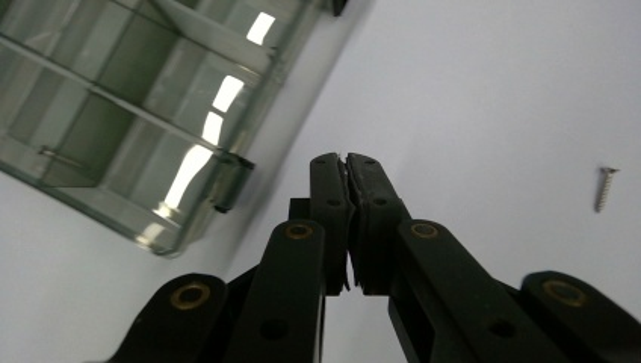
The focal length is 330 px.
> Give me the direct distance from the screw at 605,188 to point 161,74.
Approximately 25.0cm.
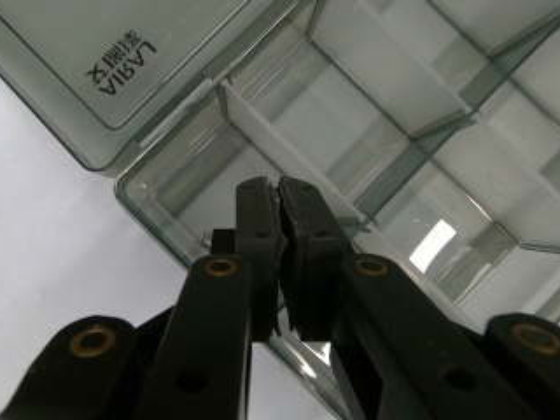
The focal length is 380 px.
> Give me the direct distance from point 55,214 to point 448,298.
Approximately 16.8cm.
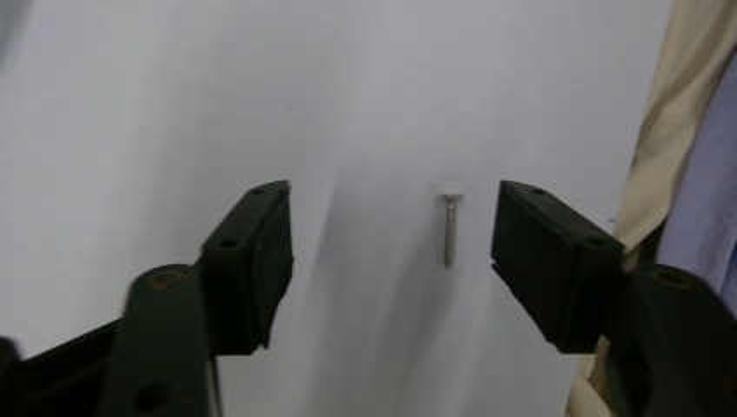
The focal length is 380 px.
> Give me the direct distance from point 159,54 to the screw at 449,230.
Approximately 11.3cm.
